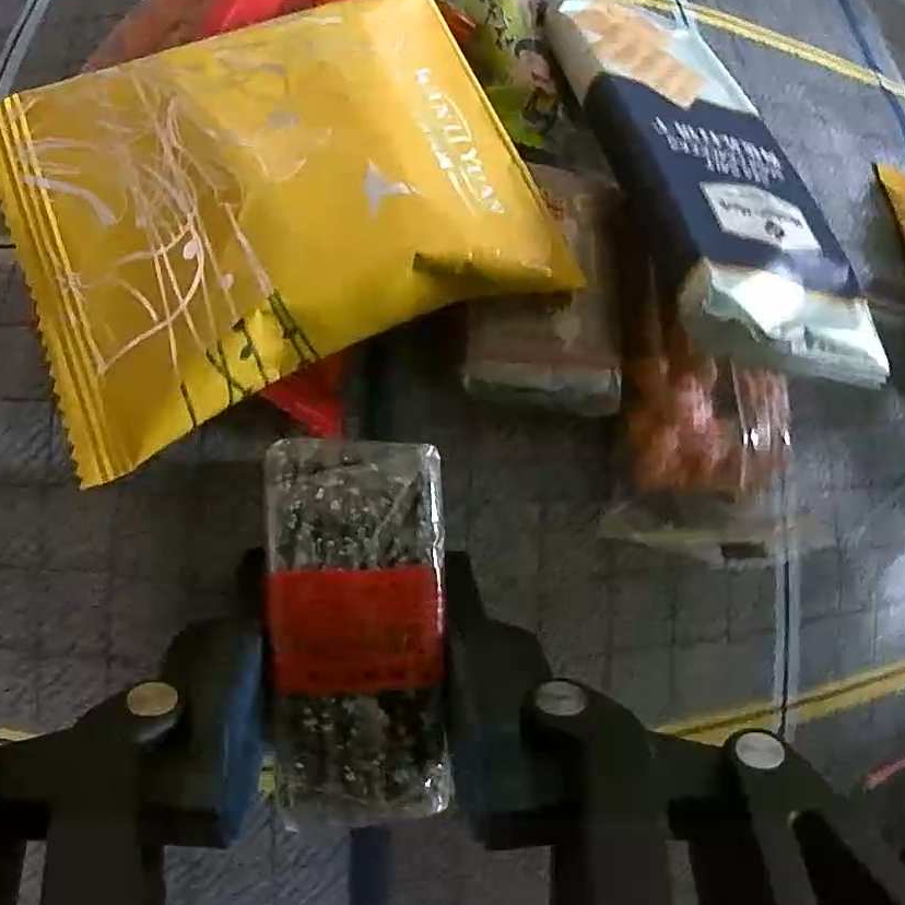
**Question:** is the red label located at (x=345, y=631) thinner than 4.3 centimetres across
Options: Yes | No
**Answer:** Yes

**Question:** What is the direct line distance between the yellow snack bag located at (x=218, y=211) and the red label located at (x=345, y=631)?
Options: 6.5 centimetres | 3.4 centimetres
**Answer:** 6.5 centimetres

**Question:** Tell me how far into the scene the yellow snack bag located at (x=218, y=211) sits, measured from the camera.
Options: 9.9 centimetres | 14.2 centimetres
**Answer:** 9.9 centimetres

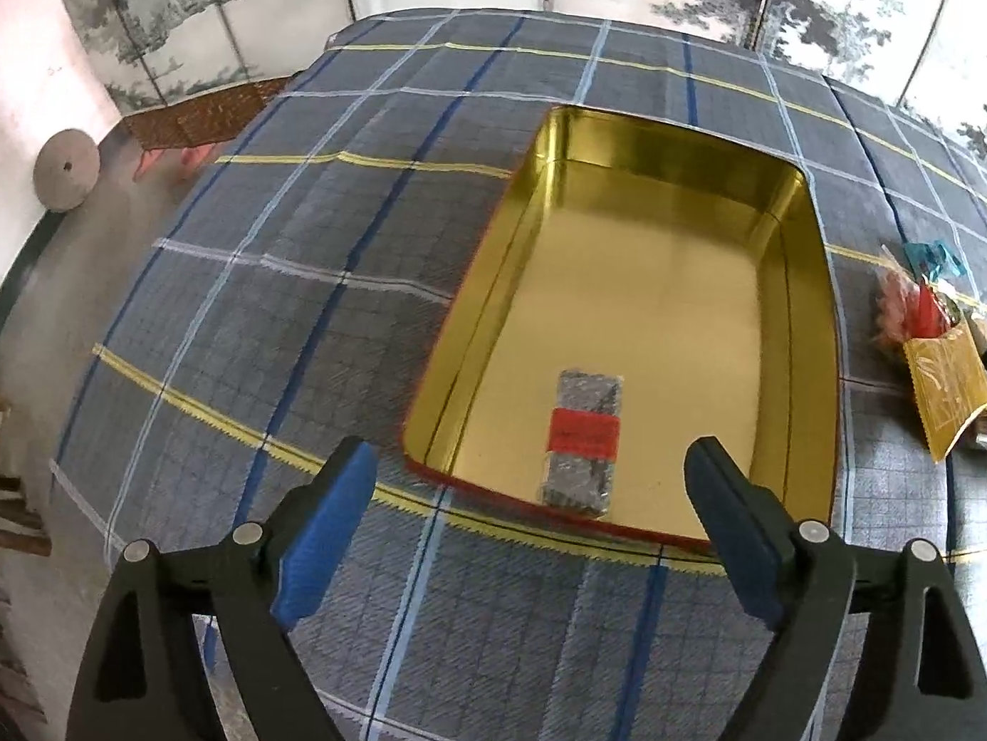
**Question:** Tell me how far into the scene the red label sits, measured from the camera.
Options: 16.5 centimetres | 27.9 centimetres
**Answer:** 16.5 centimetres

